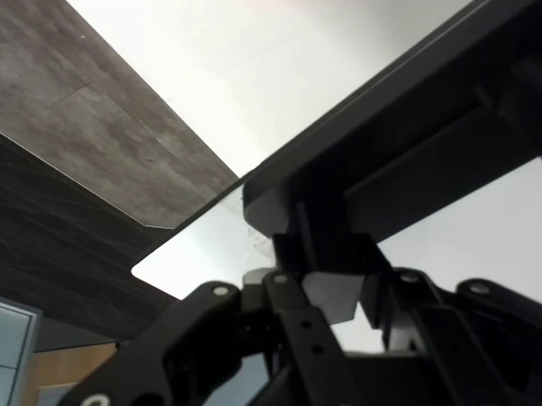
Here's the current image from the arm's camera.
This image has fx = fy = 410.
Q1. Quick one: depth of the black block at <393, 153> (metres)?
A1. 0.161 metres or so.

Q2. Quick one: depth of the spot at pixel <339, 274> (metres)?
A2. 0.142 metres or so.

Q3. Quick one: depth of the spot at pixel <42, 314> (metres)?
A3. 3.039 metres or so.

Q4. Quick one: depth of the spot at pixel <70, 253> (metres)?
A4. 2.297 metres or so.

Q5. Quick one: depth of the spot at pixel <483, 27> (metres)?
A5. 0.132 metres or so.

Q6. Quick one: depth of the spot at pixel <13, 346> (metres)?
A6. 2.897 metres or so.

